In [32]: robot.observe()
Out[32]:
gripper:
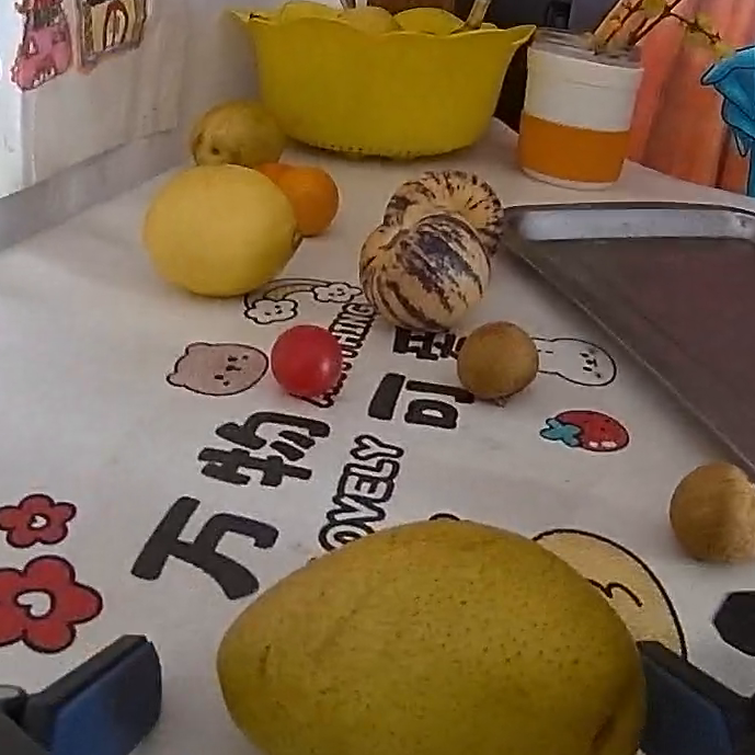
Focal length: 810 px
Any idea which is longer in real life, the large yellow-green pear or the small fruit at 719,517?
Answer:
large yellow-green pear
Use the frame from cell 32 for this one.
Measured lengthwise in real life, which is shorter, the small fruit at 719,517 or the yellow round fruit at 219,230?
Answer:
small fruit
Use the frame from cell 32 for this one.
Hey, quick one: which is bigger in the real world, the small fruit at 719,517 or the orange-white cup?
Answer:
orange-white cup
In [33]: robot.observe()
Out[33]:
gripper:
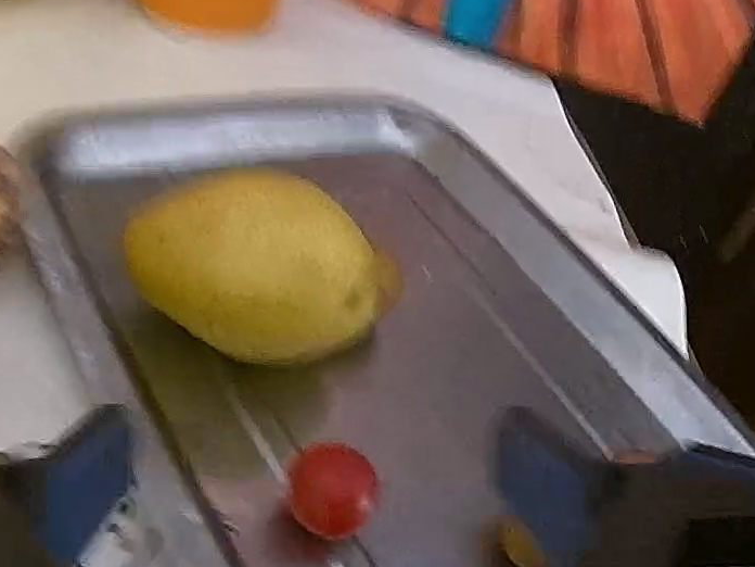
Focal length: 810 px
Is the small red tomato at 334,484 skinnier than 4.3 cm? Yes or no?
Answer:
yes
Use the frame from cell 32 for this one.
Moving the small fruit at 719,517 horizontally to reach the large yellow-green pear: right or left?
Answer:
left
